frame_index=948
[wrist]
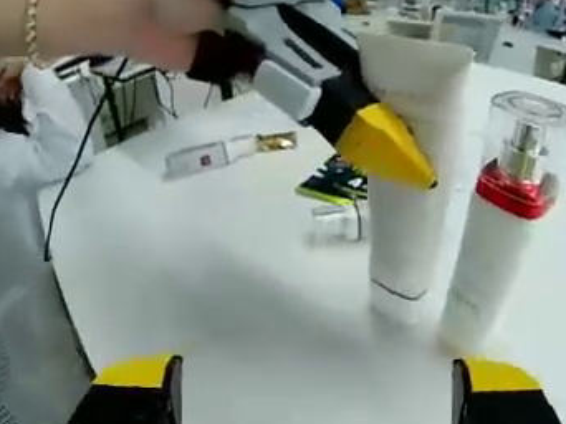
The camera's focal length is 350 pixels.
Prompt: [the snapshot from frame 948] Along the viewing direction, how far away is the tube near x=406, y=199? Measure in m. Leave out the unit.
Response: 0.171

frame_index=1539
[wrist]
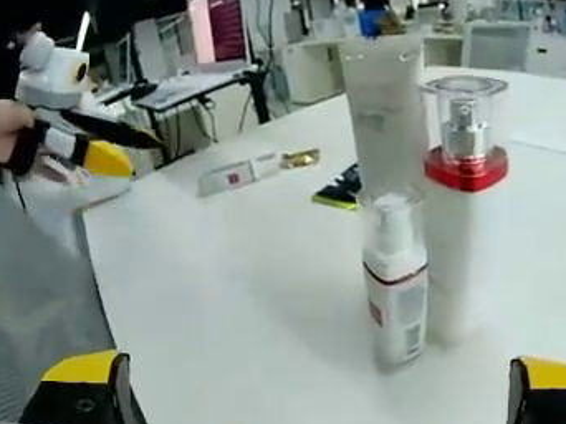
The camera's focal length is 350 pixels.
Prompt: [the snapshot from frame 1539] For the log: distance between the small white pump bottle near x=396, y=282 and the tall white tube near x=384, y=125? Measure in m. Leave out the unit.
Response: 0.086

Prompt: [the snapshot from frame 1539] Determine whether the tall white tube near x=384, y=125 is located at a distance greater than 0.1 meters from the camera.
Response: Yes.

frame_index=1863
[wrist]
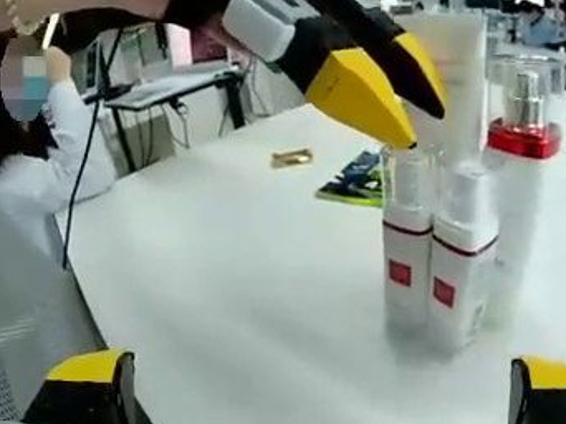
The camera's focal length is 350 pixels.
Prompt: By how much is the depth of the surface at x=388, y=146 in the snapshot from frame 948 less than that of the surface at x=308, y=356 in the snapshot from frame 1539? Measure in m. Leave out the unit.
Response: 0.084

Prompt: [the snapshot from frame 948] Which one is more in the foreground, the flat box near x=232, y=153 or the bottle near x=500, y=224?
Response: bottle

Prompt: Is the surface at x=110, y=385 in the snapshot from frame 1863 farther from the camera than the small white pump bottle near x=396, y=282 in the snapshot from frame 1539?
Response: No.

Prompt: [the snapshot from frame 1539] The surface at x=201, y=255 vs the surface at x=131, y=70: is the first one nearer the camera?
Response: Yes.

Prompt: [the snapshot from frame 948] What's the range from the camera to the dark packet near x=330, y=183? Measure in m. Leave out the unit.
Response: 0.399

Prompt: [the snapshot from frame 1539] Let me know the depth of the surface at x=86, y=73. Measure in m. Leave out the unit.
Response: 0.327

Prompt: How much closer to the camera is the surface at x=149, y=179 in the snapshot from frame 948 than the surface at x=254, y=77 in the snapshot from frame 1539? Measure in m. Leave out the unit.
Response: 0.323

